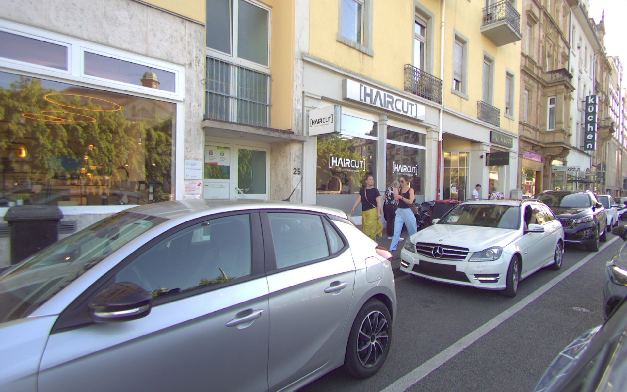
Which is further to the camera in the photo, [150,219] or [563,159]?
[563,159]

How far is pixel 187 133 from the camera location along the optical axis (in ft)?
19.9

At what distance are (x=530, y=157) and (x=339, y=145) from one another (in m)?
11.9

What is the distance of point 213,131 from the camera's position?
6942 mm

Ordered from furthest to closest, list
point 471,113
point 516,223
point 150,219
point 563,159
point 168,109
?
point 563,159
point 471,113
point 168,109
point 516,223
point 150,219

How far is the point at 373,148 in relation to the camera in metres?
10.1

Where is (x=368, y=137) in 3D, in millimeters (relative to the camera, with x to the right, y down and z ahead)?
(1781, -1600, 9764)

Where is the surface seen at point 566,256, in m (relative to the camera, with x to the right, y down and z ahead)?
(6.24, 1.51, 7.88)

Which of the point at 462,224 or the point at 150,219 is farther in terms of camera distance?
the point at 462,224

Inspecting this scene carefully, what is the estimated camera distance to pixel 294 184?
7.74 metres

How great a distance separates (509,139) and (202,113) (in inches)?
644

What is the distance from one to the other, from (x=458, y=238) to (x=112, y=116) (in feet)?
37.5

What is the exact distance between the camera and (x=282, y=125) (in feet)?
26.0

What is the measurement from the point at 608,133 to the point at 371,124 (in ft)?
131

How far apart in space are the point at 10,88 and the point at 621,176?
66.6 metres

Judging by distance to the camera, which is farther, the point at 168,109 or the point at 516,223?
the point at 168,109

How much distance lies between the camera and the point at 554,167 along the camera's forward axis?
74.4 ft

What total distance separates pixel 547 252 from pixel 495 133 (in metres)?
11.3

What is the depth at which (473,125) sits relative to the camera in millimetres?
14087

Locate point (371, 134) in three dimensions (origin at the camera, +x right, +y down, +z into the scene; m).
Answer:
(1.91, -1.71, 9.94)

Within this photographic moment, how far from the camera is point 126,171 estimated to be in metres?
9.44

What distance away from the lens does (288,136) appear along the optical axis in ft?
24.2

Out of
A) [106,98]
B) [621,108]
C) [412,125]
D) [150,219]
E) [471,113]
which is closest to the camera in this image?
[150,219]
